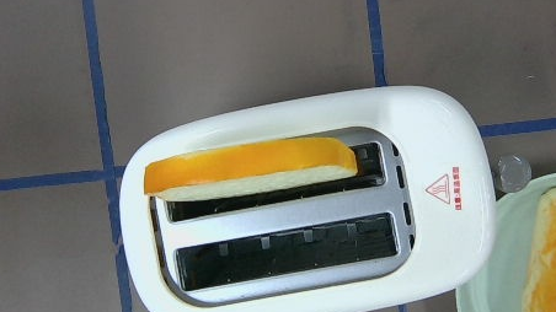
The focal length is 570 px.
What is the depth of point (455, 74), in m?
0.483
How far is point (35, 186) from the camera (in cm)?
49.7
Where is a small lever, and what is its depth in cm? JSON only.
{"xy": [509, 173], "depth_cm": 34.8}
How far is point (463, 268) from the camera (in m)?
0.327
